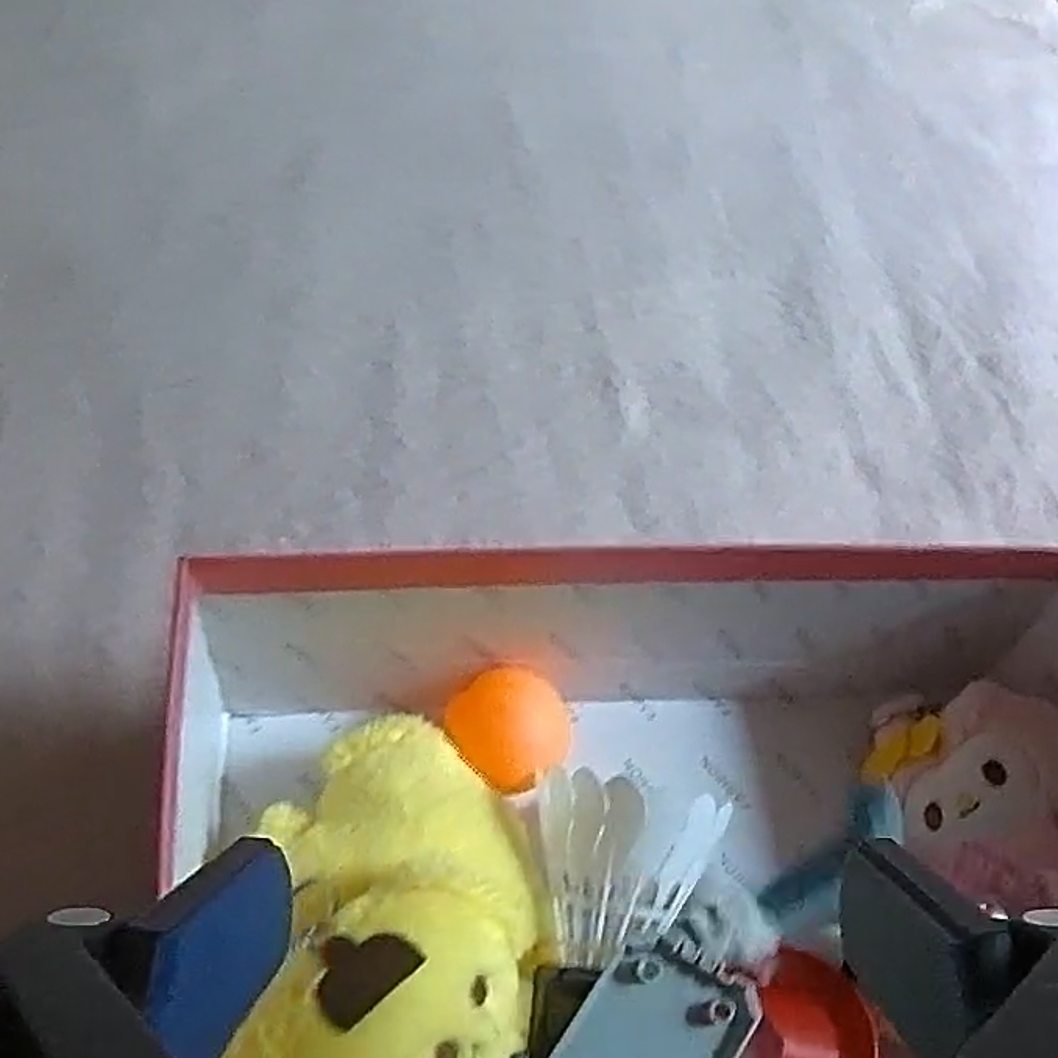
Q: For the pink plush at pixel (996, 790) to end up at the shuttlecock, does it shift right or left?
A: left
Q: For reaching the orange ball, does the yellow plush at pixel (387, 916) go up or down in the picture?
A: up
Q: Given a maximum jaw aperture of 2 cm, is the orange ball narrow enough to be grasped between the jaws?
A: no
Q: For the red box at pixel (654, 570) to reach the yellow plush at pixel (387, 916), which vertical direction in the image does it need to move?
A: down
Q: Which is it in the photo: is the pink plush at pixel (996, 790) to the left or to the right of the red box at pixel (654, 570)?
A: right
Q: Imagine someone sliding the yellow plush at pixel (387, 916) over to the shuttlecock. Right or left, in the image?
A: right
